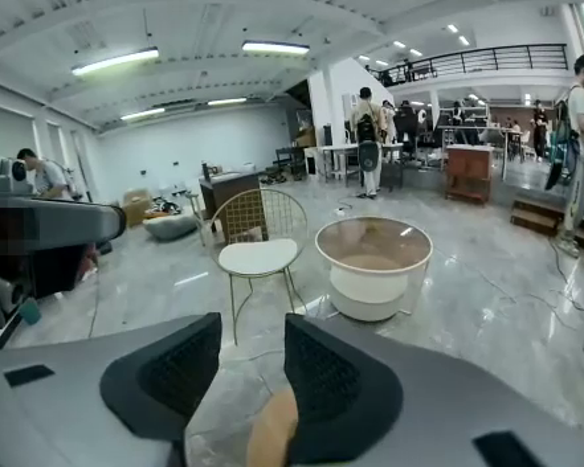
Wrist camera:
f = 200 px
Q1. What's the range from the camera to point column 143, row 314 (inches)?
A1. Approximately 47.2 in

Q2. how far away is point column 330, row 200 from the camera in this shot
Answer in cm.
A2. Approximately 327.1 cm

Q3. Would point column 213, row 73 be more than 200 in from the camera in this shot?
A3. No

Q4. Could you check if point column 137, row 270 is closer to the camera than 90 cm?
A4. No

